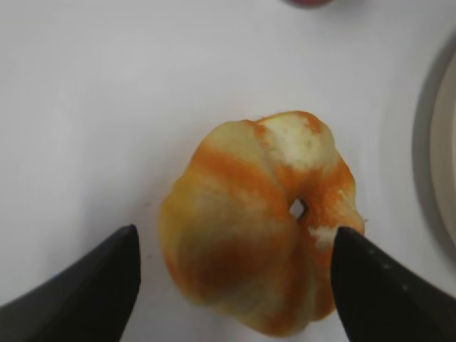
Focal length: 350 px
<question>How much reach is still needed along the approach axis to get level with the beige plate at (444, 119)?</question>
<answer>That'd be 0.064 metres.</answer>
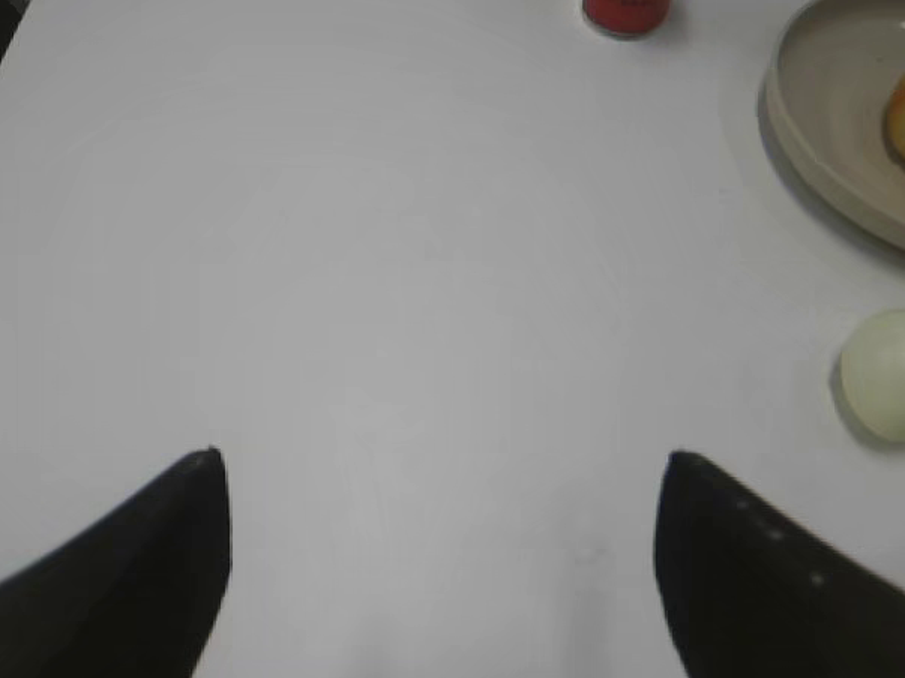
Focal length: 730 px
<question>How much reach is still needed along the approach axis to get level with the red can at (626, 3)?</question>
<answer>That'd be 0.374 metres.</answer>
